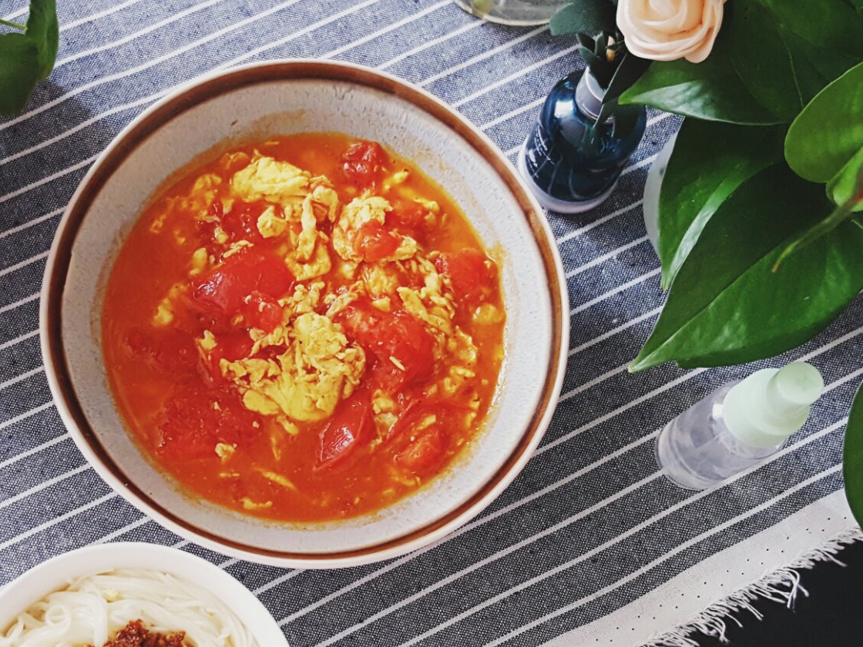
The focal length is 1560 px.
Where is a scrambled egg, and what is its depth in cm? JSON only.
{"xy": [301, 372], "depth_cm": 62.9}
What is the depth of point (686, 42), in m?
0.496
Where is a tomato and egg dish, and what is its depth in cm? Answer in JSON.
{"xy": [302, 330], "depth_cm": 63.3}
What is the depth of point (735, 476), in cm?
65.2
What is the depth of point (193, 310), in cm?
64.4
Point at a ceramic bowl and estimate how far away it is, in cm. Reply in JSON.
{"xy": [294, 113], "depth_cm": 65.0}
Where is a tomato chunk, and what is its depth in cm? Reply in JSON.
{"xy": [242, 281], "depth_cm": 63.7}
